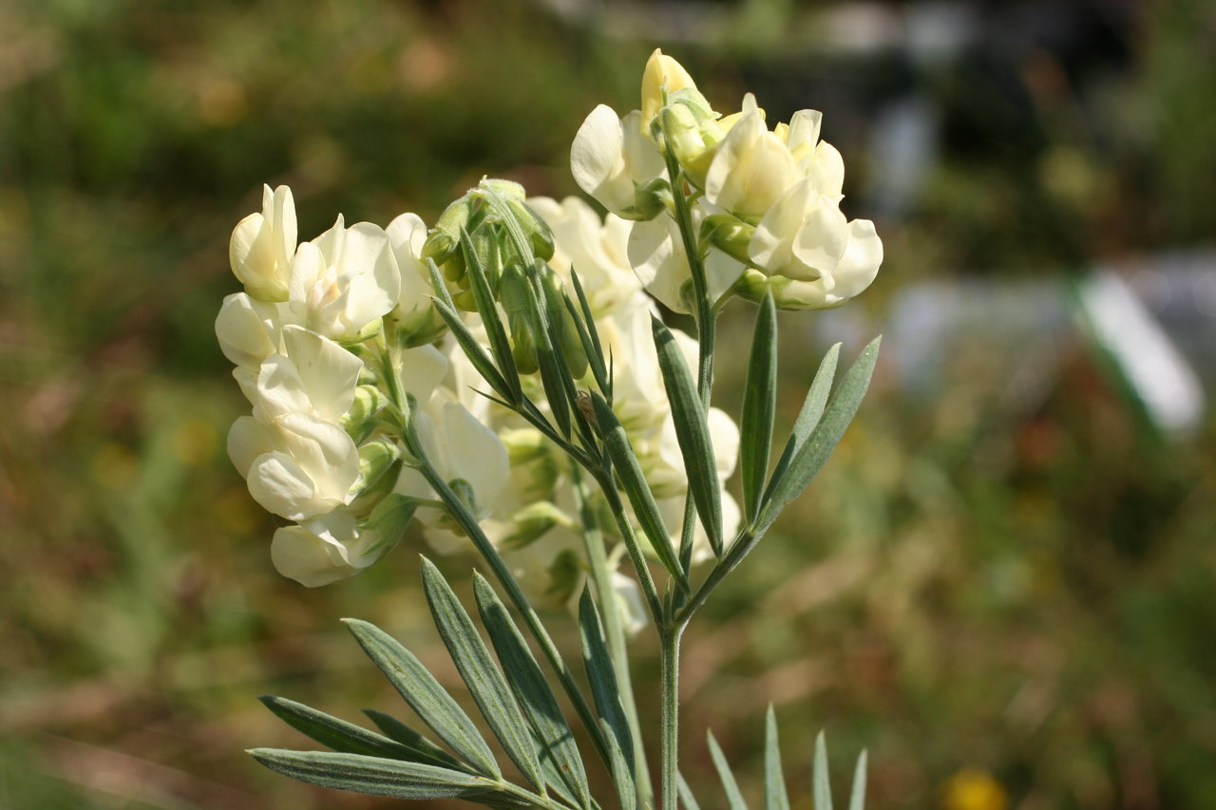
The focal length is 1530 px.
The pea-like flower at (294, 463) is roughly 1.5 cm across.
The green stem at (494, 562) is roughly 0.2 cm across.
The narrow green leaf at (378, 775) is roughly 0.5 cm across.
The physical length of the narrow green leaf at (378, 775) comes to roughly 3.9 cm.
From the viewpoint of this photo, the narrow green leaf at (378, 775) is 21.5 cm away.
